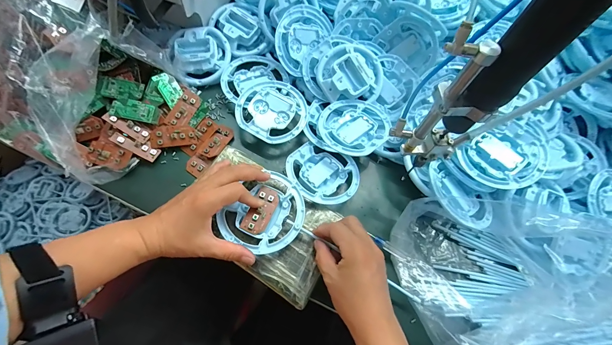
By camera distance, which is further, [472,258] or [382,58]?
[382,58]

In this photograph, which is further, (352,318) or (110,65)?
(110,65)

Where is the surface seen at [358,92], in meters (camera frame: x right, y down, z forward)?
(0.081, -0.123, 0.440)

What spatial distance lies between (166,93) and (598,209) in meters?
0.62

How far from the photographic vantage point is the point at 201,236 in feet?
1.00

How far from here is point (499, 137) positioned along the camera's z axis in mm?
391

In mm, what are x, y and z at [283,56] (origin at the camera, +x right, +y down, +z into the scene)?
(-36, -182, 449)

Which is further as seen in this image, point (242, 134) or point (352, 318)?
point (242, 134)

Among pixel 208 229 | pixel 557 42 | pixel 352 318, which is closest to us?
pixel 557 42

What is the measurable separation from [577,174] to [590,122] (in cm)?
8.3

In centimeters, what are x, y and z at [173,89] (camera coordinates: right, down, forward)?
(-19.7, -12.4, 42.6)

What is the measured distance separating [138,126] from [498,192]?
1.661ft

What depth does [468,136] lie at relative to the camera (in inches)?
12.14

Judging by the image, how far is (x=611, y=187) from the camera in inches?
16.00

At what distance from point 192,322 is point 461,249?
0.39 meters

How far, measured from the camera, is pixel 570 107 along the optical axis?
1.459 ft

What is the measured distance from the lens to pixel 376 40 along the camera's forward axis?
1.547ft

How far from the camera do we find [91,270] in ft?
0.86

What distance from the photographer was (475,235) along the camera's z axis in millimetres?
410

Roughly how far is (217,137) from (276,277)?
21.8cm

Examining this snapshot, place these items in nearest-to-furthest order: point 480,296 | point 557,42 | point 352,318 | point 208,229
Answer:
point 557,42, point 352,318, point 208,229, point 480,296

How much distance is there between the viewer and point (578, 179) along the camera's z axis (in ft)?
1.38

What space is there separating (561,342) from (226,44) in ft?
2.00
